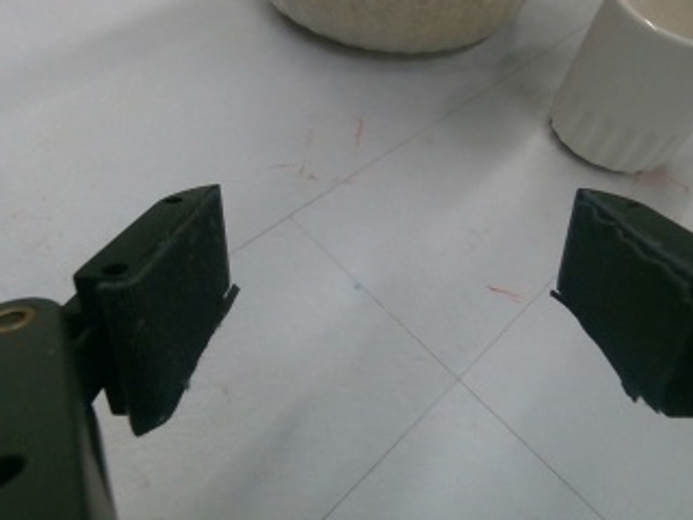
Do you think pixel (475,235) or pixel (453,440) is closer to the camera? pixel (453,440)
How long would a straight line from pixel (334,341) to pixel (289,204) be (millimetres)? 64
Estimate the camera's range to pixel (3,61). (in millimetres) 236
